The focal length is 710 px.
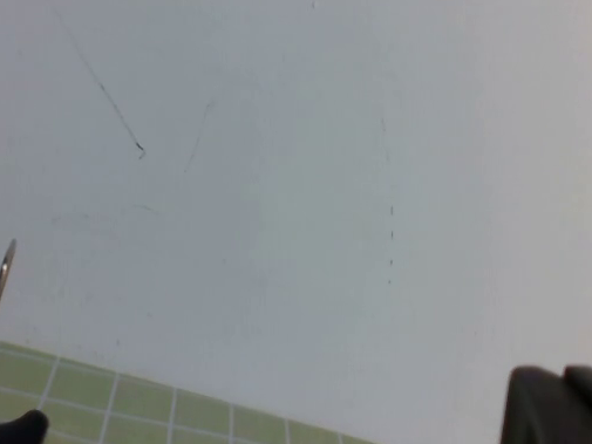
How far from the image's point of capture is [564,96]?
0.553 metres

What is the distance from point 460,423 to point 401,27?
34.4 centimetres

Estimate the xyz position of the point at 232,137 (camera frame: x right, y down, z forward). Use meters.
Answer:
(-0.048, -0.065, 0.541)

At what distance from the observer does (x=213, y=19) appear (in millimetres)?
514

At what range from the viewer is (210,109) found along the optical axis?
0.534 metres

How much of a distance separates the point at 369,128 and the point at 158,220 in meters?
0.179

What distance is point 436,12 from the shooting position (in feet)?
1.724

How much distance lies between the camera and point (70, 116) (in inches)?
20.86

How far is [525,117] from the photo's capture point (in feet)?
1.820

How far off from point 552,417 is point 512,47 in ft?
1.590

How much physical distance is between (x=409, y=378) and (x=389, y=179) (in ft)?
0.586

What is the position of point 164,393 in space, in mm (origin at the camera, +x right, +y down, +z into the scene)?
(-108, 142, 585)

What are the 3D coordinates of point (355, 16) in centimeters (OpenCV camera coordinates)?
(4.3, -14.9, 52.2)

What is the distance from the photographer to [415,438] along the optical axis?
2.072ft

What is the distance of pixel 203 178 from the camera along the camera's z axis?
549 millimetres

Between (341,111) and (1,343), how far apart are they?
32.7 centimetres

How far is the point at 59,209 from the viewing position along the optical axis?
1.800 feet

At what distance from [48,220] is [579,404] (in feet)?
1.662
